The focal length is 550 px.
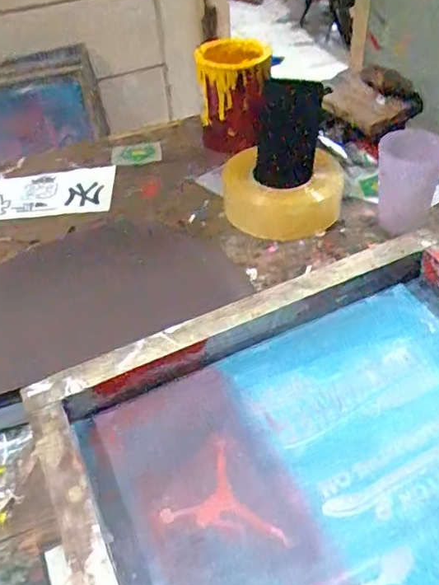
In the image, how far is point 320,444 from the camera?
1.566 feet

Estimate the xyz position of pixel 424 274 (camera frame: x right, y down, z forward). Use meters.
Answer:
(0.222, -0.019, 0.589)

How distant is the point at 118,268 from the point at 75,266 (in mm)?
52

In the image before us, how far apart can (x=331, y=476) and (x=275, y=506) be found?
0.052 meters

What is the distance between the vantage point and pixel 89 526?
39.7cm

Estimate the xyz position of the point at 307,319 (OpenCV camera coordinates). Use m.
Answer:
(0.092, 0.028, 0.572)

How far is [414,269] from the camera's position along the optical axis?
1.926 ft

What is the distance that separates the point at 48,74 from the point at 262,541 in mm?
1125

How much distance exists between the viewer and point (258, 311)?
53.1cm

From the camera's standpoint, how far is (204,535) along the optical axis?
0.431m

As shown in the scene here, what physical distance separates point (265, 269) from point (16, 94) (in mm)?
847

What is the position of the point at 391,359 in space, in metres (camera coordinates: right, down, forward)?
(0.169, 0.066, 0.537)

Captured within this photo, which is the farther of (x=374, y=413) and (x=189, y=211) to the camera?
(x=189, y=211)

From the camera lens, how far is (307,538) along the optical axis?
42.4 cm

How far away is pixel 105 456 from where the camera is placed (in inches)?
18.81

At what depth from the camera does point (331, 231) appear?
675 mm

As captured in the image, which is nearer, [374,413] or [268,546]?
[268,546]

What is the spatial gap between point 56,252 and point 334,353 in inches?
14.14

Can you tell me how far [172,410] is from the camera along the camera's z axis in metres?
0.506

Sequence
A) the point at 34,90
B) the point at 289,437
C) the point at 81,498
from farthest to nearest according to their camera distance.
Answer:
the point at 34,90
the point at 289,437
the point at 81,498

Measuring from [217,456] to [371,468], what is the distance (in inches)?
5.10

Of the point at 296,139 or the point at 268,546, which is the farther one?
the point at 296,139

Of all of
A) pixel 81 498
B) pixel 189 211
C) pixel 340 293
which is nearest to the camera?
pixel 81 498
